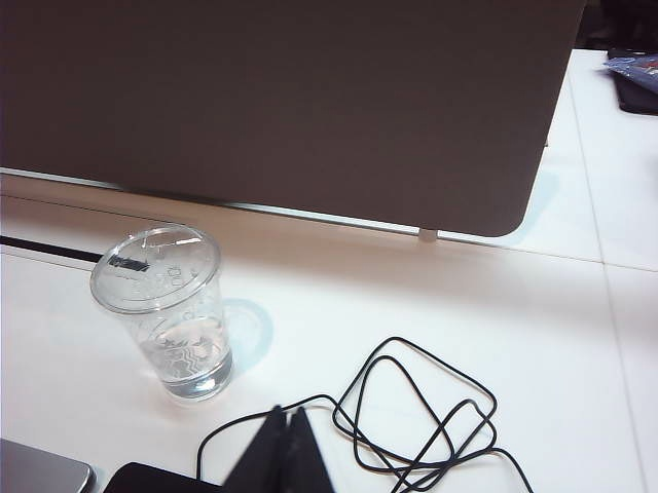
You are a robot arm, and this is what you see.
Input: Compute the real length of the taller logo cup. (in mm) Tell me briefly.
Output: close to 153 mm
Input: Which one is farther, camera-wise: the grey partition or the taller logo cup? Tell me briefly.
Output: The grey partition is the more distant one.
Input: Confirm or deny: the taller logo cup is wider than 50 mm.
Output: Yes
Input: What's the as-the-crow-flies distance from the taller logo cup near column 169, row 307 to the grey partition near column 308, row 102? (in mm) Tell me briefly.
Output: About 254 mm, straight-line.
